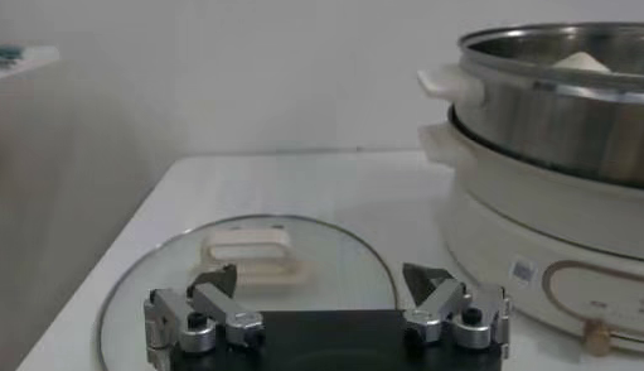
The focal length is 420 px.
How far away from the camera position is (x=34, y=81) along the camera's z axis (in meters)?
0.66

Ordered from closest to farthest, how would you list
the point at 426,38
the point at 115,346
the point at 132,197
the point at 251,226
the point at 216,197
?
the point at 115,346
the point at 251,226
the point at 216,197
the point at 426,38
the point at 132,197

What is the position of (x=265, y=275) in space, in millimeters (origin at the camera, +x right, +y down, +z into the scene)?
(-53, 84, 387)

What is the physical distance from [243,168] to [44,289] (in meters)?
0.55

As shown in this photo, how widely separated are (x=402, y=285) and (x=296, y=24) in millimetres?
425

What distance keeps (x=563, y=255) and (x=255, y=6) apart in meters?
0.52

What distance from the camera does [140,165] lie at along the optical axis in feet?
2.40

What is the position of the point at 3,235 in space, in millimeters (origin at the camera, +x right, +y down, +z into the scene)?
(-630, 98, 780)

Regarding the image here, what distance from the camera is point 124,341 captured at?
35.6cm

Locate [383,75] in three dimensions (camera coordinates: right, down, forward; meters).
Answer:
(0.099, -0.179, 0.672)

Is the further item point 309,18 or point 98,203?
point 98,203

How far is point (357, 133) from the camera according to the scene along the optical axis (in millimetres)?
716

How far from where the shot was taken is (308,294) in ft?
1.34

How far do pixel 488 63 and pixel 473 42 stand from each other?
0.390ft

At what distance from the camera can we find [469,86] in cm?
34.7

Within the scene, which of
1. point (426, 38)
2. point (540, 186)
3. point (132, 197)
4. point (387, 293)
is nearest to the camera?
point (540, 186)

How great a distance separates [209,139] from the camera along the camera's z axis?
0.71 m

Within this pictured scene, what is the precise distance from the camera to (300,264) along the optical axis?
1.324 feet

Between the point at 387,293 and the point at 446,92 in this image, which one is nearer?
the point at 446,92

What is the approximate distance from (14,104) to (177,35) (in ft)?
1.03

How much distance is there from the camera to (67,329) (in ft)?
1.22

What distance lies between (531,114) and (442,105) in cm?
39.9

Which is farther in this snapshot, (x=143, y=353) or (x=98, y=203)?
(x=98, y=203)
